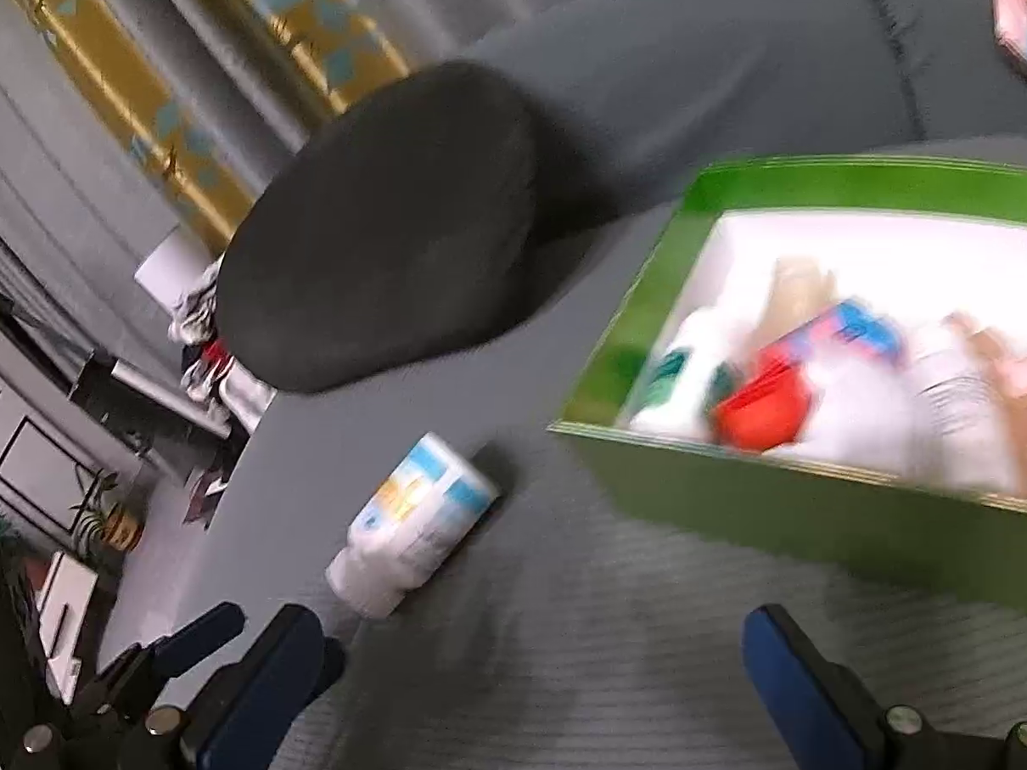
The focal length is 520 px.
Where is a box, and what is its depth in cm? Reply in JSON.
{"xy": [816, 528], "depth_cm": 16.0}
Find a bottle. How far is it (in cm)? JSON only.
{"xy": [412, 524], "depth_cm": 25.2}
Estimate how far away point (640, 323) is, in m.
0.229
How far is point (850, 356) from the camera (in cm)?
16.8
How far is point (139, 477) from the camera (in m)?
1.956
